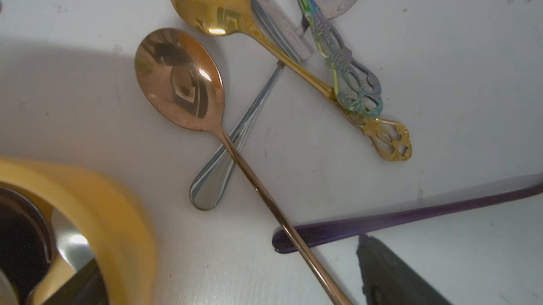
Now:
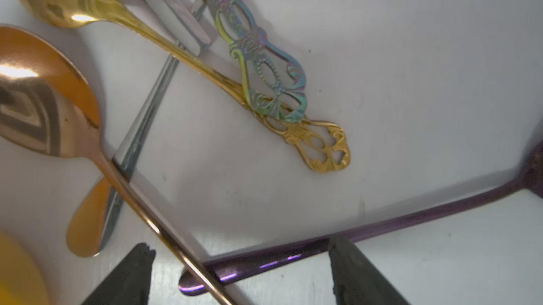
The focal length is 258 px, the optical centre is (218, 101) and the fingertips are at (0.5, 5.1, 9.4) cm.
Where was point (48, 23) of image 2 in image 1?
[198, 31]
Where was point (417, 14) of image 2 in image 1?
[461, 50]
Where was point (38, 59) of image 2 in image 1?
[197, 55]
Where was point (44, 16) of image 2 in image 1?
[194, 26]
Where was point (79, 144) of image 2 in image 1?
[210, 121]
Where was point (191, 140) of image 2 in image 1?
[289, 127]
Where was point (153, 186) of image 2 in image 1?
[257, 161]
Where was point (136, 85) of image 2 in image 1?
[250, 83]
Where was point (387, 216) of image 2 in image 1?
[441, 202]
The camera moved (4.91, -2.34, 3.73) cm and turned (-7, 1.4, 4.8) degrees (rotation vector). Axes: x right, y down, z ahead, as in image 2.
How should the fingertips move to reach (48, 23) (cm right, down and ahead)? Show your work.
Match in image 1: (198, 31)
Lens distortion: small
Corrected for the turn = (198, 31) rotated by (7, -1.4, -4.8) degrees = (183, -2)
Parallax in x = 183 − 48 = 135 px
Pixels from centre = 183 − 218 = -35 px
Depth = (focal length × move right − pixels from centre × move ahead) / parallax = (258 × 4.91 − (-35) × 3.73) / 135 = (1266.78 − (-130.55)) / 135 = 1397.33 / 135 = 10.4 cm
Right of the camera ≈ -6.9 cm
Down from the camera ≈ -3.0 cm
From the fingertips = (right, down, depth) − fingertips = (-6.9, -3.0, 10.4) − (0.5, 5.1, 9.4) = (-7.4, -8.1, 1.0) cm
If I closed now, would that point be between the fingertips? no
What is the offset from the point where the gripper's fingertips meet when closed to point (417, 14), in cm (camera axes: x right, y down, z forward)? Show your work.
Match in image 1: (461, 50)
Lens distortion: small
Corrected for the turn = (461, 50) rotated by (7, -1.4, -4.8) degrees = (452, -3)
Parallax in x = 452 − 417 = 35 px
Pixels from centre = 452 − 218 = 234 px
Depth = (focal length × move right − pixels from centre × move ahead) / parallax = (258 × 4.91 − 234 × 3.73) / 35 = (1266.78 − 872.82) / 35 = 393.96 / 35 = 11.3 cm
Right of the camera ≈ 8.7 cm
Down from the camera ≈ -3.6 cm
From the fingertips = (right, down, depth) − fingertips = (8.7, -3.6, 11.3) − (0.5, 5.1, 9.4) = (8.2, -8.7, 1.9) cm
If I closed now, would that point be between the fingertips? no
